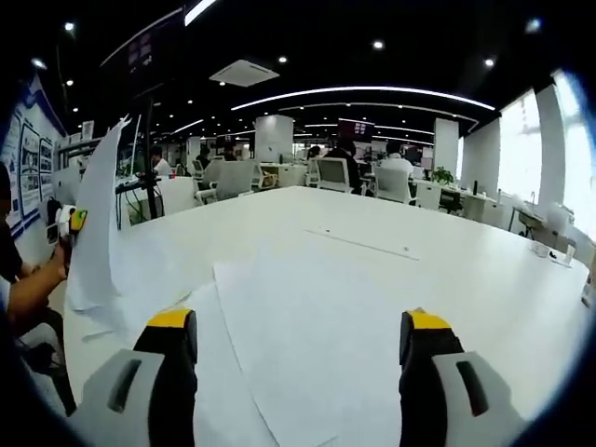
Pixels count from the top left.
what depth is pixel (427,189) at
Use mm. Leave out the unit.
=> 2371
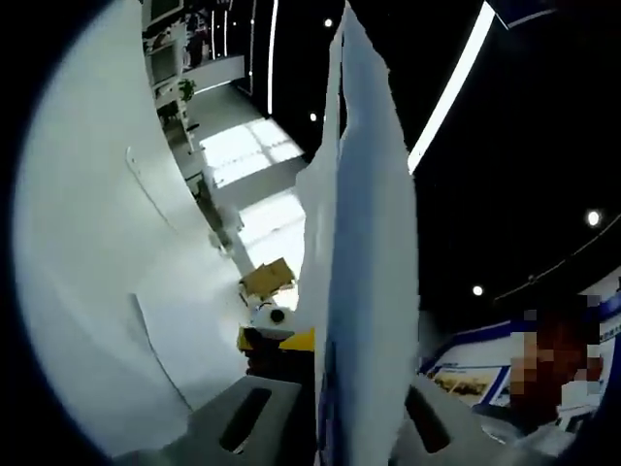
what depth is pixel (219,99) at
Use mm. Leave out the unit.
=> 4519
